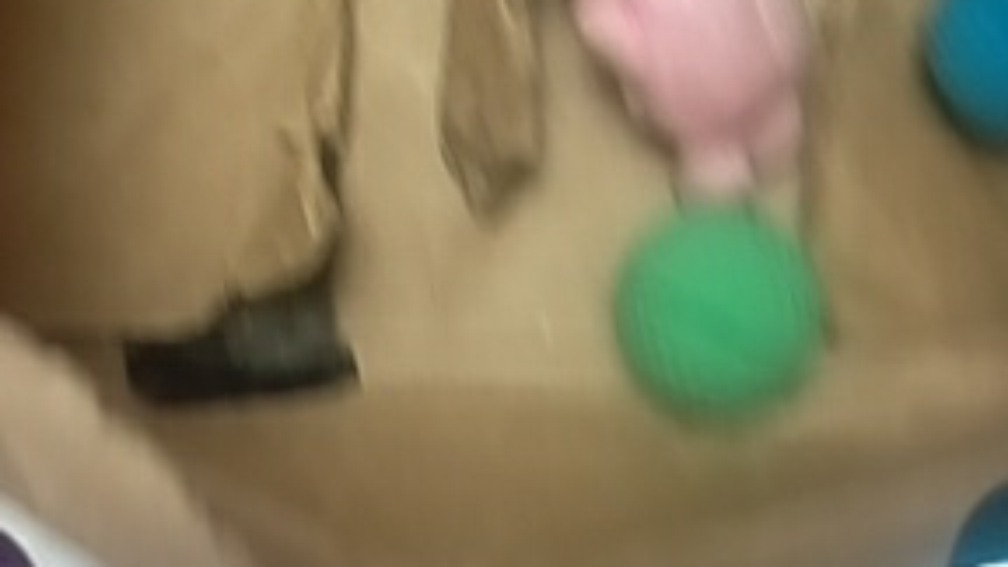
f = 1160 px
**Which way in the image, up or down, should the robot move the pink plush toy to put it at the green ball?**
Down.

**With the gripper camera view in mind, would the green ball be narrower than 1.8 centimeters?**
No.

